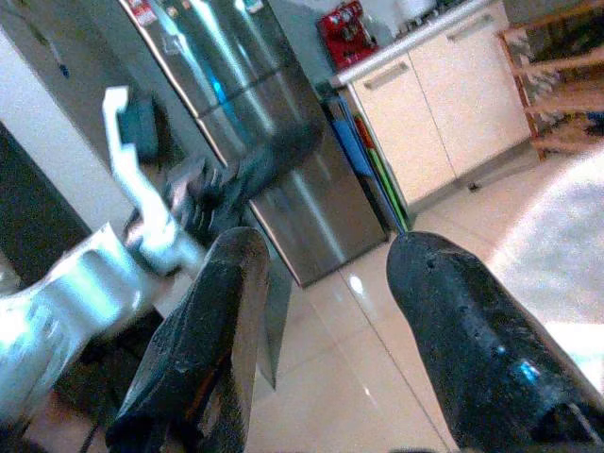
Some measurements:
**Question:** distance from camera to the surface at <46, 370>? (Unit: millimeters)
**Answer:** 221 mm

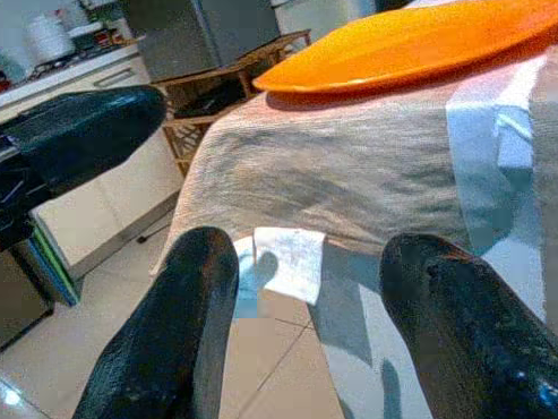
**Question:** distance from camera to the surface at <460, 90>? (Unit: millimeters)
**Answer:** 250 mm

